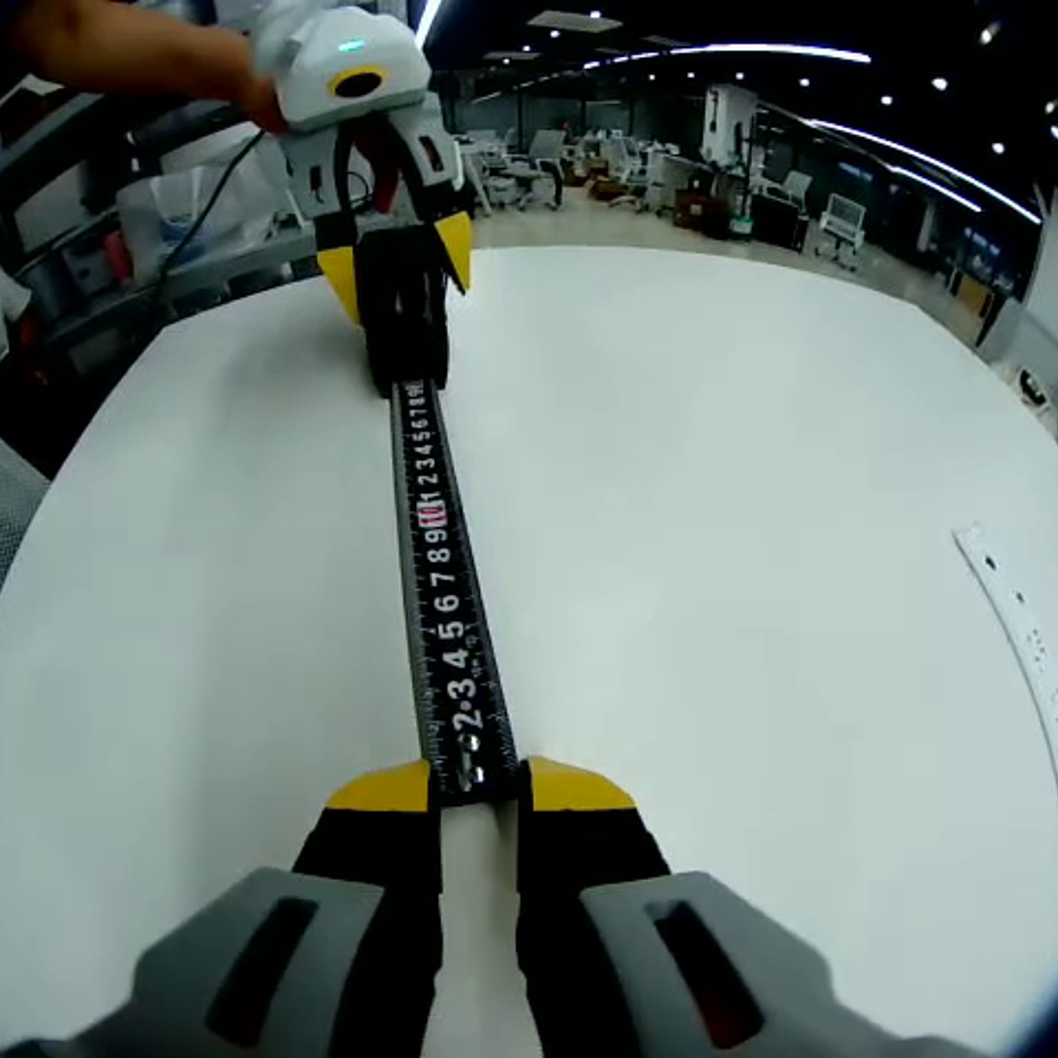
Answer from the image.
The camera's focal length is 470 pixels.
How far is the tape measure at column 463, row 721 from where the picture was taken, in centimeters? -> That's 12.3 cm.
need width of the tape measure at column 463, row 721
Measure in centimeters. -> About 2.5 cm, judging by the image.
